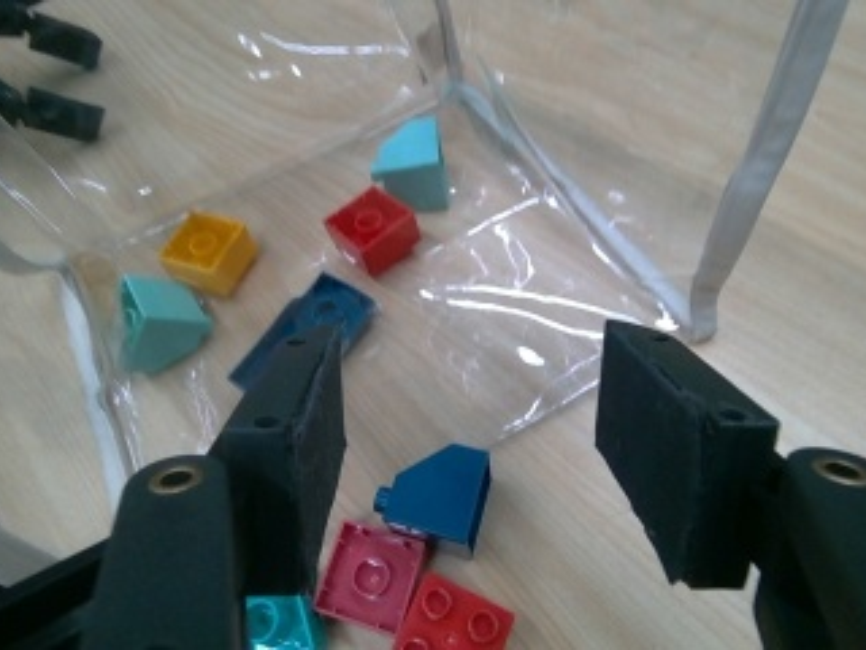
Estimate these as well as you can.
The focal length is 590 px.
Prompt: need width of the blue block at (431, 507)
[cm] Return JSON.
Response: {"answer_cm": 3.0}

